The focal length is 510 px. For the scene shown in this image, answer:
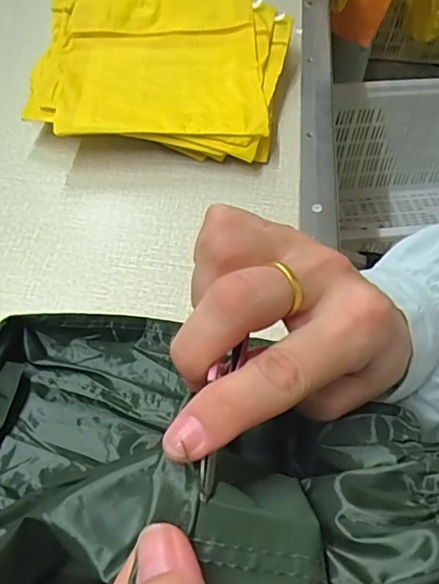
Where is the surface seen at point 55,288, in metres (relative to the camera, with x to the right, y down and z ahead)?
(-0.176, -0.004, 0.540)

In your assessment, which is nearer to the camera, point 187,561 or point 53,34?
point 187,561

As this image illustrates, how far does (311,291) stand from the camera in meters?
0.17

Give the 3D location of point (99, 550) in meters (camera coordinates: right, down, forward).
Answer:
(-0.050, 0.109, 0.208)

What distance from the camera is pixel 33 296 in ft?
1.75

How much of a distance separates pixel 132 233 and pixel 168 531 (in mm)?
484

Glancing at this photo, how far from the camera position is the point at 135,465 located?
0.22 meters

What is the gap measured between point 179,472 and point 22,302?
0.43 meters

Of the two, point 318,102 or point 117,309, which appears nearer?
point 117,309

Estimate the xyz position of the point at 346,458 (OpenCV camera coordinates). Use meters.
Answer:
(0.049, 0.064, 0.193)

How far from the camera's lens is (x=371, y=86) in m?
1.62

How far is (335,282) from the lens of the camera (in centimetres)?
17.9

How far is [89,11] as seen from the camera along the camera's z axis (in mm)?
757

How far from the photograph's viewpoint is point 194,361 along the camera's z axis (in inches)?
6.42

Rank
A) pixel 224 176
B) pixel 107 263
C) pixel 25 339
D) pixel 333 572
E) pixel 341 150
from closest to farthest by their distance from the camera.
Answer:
pixel 333 572
pixel 25 339
pixel 107 263
pixel 224 176
pixel 341 150

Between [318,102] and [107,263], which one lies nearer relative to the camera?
[107,263]

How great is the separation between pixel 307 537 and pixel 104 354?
37.2 centimetres

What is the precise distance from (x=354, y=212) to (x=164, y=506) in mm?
1817

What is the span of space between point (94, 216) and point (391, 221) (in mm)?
1446

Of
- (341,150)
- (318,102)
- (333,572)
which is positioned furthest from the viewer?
(341,150)

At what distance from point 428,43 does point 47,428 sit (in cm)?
265.1

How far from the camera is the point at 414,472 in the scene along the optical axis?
0.17 metres

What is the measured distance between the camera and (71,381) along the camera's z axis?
1.526 feet
